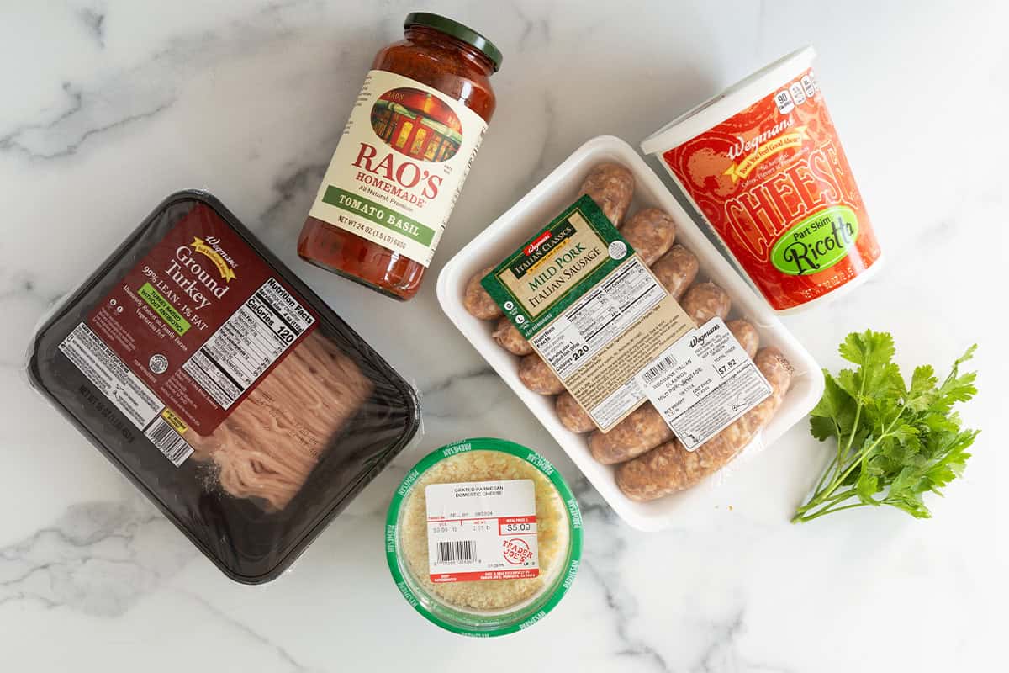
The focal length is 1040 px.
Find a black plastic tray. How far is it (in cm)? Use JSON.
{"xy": [186, 484], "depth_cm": 65.2}
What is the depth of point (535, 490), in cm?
65.4
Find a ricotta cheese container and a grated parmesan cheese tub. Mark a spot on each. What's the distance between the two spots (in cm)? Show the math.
Ricotta cheese container: at (773, 183), depth ≈ 60.4 cm
Grated parmesan cheese tub: at (483, 537), depth ≈ 64.7 cm
Gap across the image ≈ 27.3 cm
Depth gap = 64.7 − 60.4 = 4.3 cm
Distance = √(gap across the image² + depth gap²) = √(27.3² + 4.3²) = 27.6 cm
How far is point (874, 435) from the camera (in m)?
0.69
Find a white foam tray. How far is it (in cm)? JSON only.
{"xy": [710, 268], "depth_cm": 67.5}
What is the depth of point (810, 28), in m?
0.70
